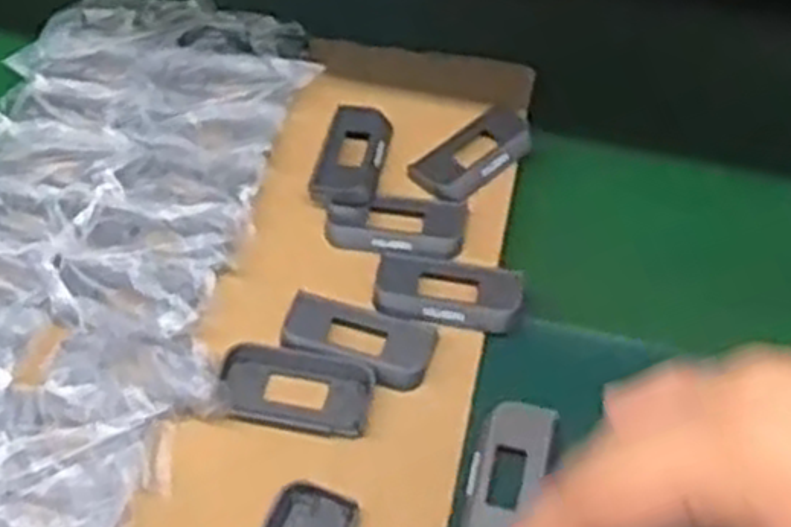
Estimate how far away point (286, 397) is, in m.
0.532
